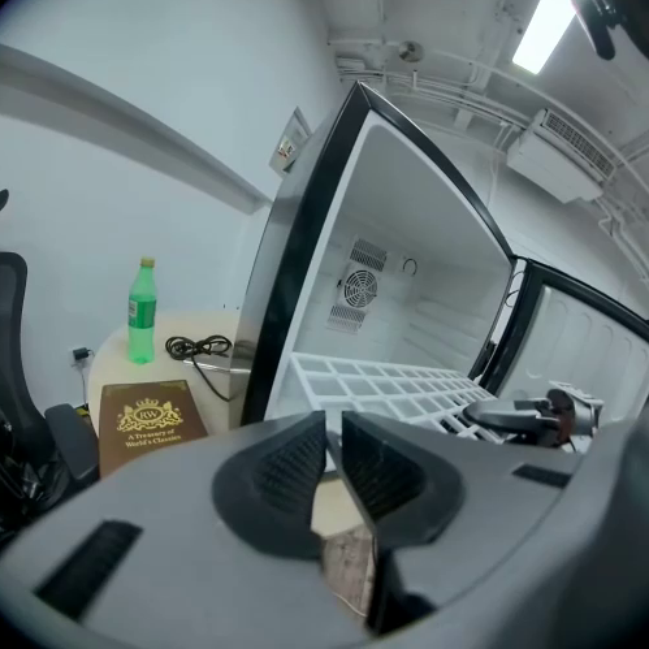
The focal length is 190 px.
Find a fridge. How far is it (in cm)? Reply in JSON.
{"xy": [384, 271], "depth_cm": 43.1}
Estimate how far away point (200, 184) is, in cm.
90.6
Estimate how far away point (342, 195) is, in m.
0.137
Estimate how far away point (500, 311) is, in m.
0.313
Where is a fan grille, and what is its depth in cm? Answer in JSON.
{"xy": [360, 285], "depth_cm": 41.6}
